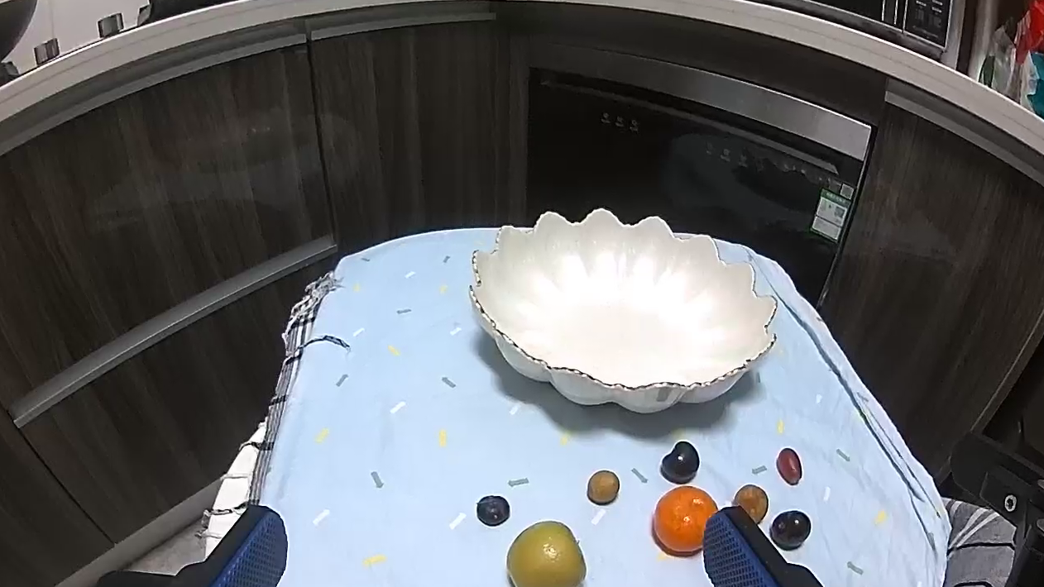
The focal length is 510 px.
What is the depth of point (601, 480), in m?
0.338
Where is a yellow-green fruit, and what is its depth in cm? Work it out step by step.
Pixel: (543, 562)
Edge pixels: (511, 580), (578, 546)
Size in pixels = √((578 − 511)² + (580 − 546)²) = 75 px
Physical size ≈ 4.2 cm
Distance = focal length × physical size / size in pixels = 510 × 4.2 / 75 = 28.6 cm
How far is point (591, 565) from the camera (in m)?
0.305
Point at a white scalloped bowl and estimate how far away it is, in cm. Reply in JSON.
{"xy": [631, 316], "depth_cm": 50.0}
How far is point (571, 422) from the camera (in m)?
0.401
